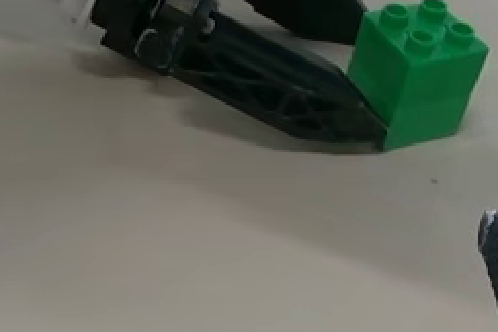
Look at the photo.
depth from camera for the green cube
The distance from the camera to the green cube is 25.3 centimetres.
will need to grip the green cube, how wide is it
The green cube is roughly 4.2 centimetres across.
